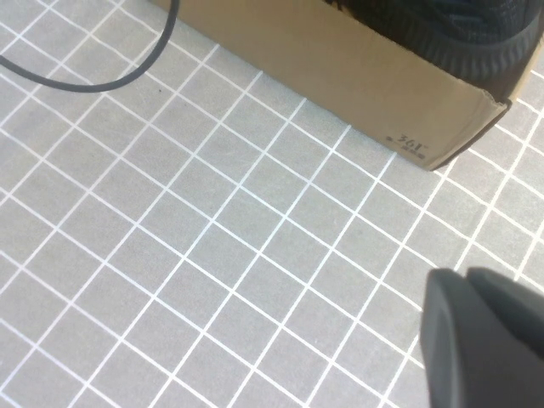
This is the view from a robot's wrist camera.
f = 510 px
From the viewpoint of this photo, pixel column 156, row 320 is 15.7in away.
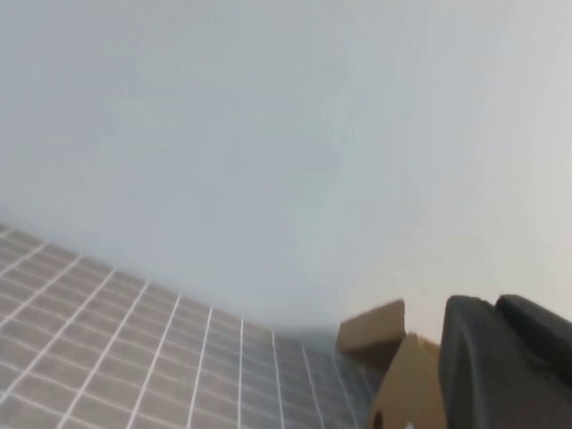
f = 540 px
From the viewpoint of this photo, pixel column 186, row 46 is 26.4in away.
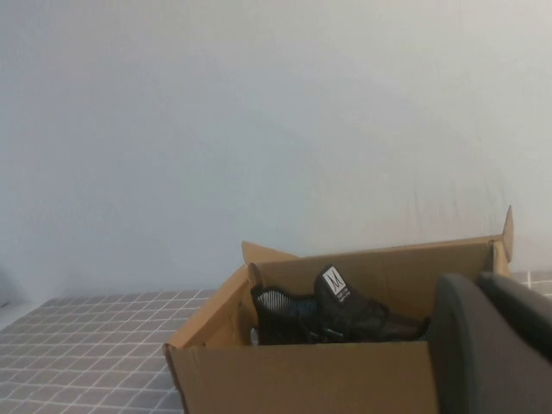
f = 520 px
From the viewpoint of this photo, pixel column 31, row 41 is 37.0in away.
